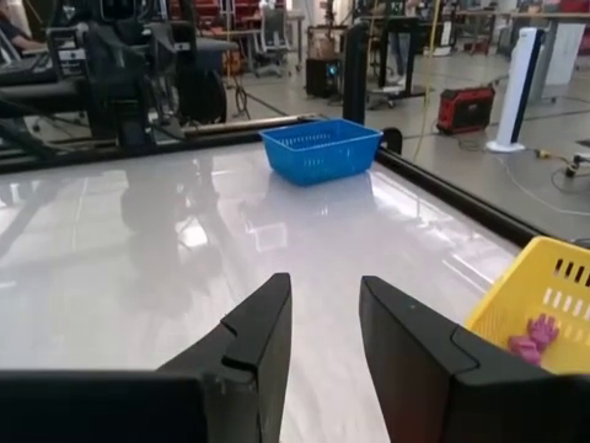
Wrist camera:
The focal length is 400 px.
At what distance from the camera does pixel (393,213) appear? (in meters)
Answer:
0.554 metres.
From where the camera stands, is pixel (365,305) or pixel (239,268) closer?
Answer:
Pixel (365,305).
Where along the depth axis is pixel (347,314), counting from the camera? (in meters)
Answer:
0.378 metres.
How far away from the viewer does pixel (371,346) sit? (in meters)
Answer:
0.091 metres.
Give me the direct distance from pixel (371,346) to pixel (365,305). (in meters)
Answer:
0.010 metres.
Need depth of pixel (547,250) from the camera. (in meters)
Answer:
0.307 metres.
